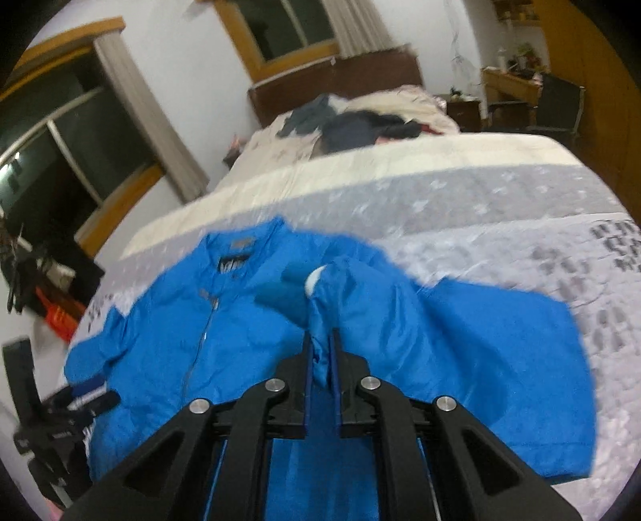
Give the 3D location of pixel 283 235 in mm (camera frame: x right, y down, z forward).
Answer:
(-49, -51, 324)

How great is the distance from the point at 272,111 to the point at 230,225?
2428mm

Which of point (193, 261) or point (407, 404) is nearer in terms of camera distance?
point (407, 404)

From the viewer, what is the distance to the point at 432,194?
0.310m

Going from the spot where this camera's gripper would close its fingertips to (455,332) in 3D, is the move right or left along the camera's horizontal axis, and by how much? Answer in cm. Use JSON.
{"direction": "right", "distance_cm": 9.2}

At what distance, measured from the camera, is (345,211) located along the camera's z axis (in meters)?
0.350

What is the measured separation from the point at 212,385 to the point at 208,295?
0.142 metres

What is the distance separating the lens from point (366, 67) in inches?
67.55

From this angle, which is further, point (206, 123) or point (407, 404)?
point (206, 123)

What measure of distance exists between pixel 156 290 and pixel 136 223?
1580 mm

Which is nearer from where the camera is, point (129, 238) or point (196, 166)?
point (129, 238)

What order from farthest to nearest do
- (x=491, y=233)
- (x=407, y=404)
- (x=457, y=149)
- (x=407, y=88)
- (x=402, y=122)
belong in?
(x=407, y=88) > (x=402, y=122) > (x=457, y=149) > (x=491, y=233) > (x=407, y=404)

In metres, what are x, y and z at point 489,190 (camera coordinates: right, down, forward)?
(0.243, -0.118, 0.277)

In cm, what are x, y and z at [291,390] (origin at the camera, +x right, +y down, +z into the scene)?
(-1.0, 4.0, 7.6)

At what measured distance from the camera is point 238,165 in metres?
1.804

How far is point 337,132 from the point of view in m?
0.579

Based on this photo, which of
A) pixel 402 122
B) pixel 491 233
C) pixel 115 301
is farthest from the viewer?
pixel 402 122

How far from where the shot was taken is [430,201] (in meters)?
0.304

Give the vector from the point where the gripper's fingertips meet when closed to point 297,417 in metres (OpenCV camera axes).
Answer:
(-0.008, 0.007, -0.065)

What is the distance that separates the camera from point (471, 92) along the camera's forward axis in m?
1.651

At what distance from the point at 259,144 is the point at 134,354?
2169mm

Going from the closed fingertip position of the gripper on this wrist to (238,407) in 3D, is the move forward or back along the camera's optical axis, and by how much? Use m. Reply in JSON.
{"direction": "back", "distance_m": 0.066}

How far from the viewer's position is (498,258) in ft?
0.699

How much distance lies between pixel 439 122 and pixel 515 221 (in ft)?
4.763

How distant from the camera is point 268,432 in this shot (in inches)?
2.44

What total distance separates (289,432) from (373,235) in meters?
0.265

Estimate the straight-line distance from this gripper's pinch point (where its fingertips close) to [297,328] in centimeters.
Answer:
10.9
